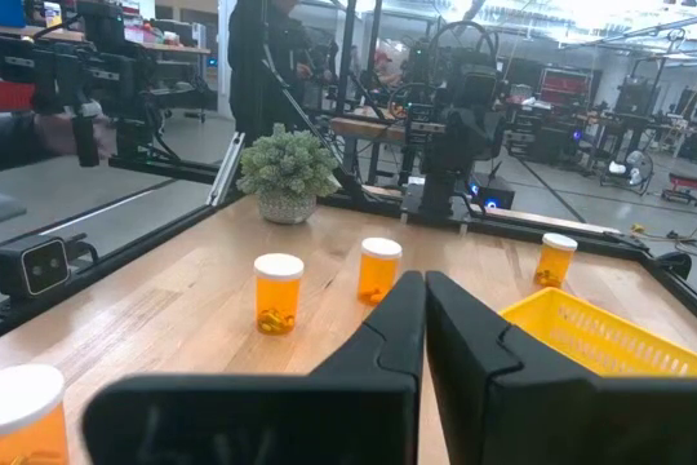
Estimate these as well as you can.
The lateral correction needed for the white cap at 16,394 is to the left.
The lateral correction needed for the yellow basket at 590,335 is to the right.
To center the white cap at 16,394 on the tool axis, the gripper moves 19.4 centimetres left and 9.5 centimetres down.
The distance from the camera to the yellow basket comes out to 41.2 centimetres.
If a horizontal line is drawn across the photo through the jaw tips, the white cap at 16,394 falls below it.
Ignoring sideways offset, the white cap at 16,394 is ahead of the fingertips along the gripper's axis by 6.9 centimetres.
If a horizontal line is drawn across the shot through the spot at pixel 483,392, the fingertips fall above it.
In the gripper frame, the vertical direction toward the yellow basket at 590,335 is down.
